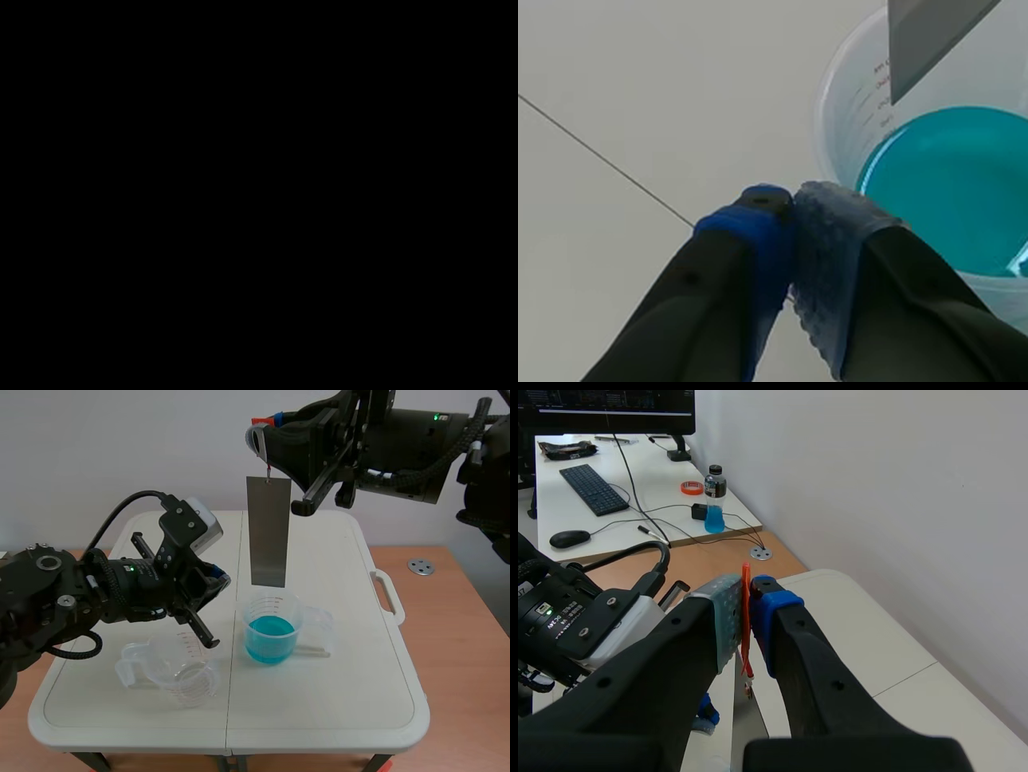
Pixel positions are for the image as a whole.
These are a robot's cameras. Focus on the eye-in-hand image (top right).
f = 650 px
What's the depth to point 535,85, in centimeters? 31.9 centimeters
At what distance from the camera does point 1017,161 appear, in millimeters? 234 millimeters
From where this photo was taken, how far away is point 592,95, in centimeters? 31.0 centimeters
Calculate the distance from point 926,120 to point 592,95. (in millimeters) 161 millimeters
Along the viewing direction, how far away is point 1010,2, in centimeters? 20.0 centimeters
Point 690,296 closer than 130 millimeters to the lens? yep
